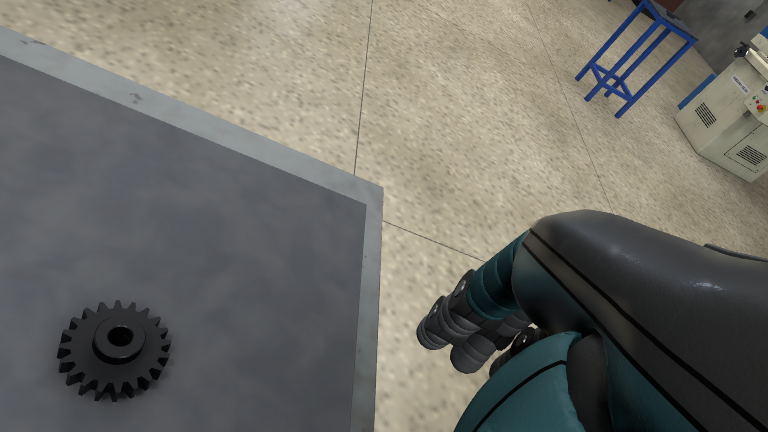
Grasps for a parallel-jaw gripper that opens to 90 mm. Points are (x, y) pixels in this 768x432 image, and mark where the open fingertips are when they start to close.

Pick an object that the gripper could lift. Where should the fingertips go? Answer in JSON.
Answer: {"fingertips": [[47, 336], [177, 362]]}

